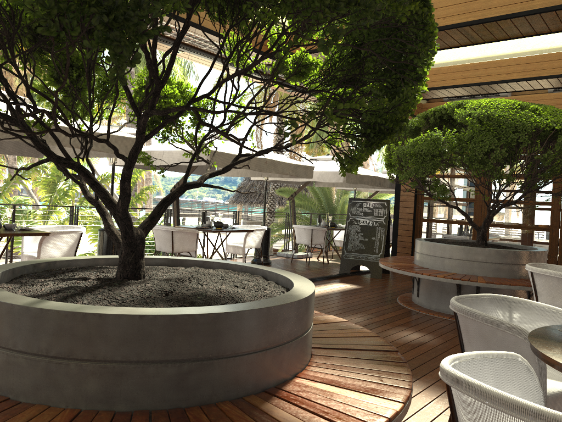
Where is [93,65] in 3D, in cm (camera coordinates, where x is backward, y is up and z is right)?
(-280, 79, -108)

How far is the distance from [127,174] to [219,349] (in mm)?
855

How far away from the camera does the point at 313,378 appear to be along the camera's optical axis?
205cm

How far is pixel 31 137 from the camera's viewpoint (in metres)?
2.19

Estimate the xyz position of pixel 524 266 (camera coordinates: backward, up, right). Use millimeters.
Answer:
(-5690, -760, 2852)

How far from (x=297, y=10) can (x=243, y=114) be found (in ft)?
1.16

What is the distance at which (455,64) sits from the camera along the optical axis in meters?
8.63

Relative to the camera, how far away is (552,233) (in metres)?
8.42

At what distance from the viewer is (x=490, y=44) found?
7512 mm

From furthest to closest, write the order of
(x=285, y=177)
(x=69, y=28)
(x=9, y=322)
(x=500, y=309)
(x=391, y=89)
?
(x=285, y=177) > (x=500, y=309) > (x=391, y=89) > (x=9, y=322) > (x=69, y=28)

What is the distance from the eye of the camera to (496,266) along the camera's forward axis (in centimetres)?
566

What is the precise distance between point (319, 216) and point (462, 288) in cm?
508

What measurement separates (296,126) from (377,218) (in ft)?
24.8

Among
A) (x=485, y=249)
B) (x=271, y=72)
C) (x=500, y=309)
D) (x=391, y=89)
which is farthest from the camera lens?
(x=485, y=249)

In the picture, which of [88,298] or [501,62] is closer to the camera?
[88,298]

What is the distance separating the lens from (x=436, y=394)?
11.0 ft

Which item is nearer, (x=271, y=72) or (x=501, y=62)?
(x=271, y=72)

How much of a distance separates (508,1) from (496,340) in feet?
10.5

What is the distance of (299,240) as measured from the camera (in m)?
9.92

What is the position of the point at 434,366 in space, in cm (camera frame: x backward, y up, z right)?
(-395, -133, 125)

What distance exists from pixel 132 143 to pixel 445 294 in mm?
4092

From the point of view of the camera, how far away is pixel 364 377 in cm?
210

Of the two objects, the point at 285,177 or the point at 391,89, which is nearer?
the point at 391,89
